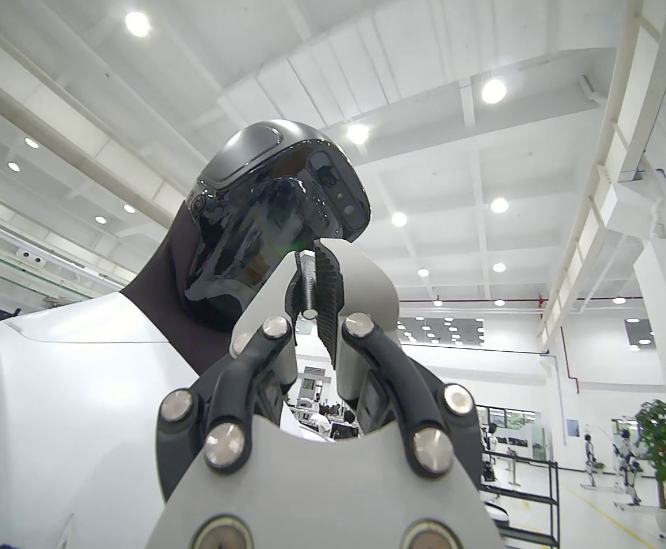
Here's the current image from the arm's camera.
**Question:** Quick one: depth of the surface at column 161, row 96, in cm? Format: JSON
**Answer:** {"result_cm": 443.9}

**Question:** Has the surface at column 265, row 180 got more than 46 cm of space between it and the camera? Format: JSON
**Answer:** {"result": false}

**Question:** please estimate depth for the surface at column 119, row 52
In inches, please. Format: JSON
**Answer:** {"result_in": 150.3}

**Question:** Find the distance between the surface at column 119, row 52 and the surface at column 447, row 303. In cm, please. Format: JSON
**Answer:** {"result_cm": 846.5}

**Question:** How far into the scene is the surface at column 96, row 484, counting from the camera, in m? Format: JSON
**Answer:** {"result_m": 0.128}

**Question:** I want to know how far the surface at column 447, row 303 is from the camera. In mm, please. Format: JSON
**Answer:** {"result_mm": 7567}

